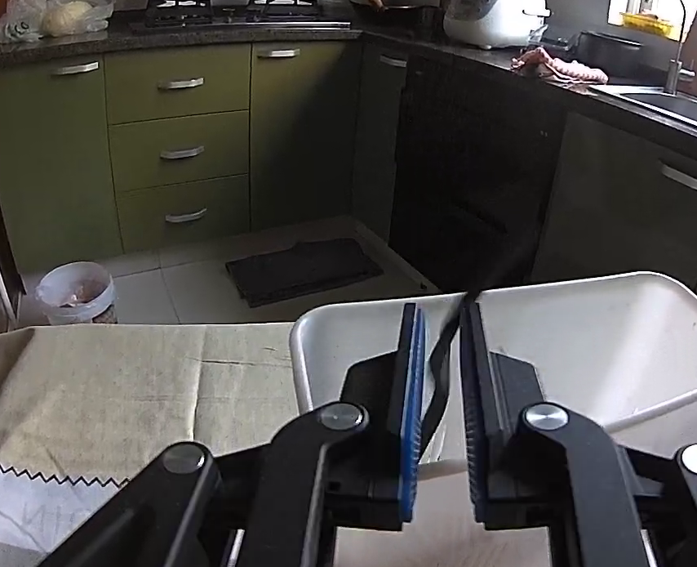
Q: Pick the farther one: the thin black utensil located at (444, 357) or the spot at (126, 177).
A: The spot at (126, 177).
Q: is the white rice cooker located at (497, 14) closer than 0.7 m to the camera
(Y/N)
A: N.
Q: Can you tell how far the spot at (61, 429) is from the camera?
A: 0.28 m.
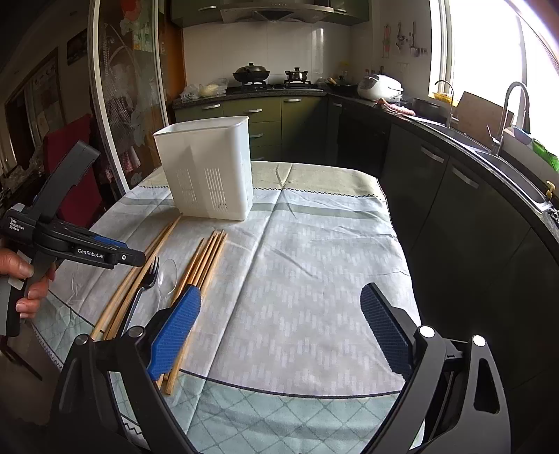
Q: Pick the farther one: the spot at (237, 93) or the pale checked cloth located at (314, 279).
A: The spot at (237, 93).
Q: is the spot at (310, 237) closer than 0.2 m to the camera
(Y/N)
A: N.
Q: Can you tell how far the spot at (200, 324) is from the camera?
A: 0.21 m.
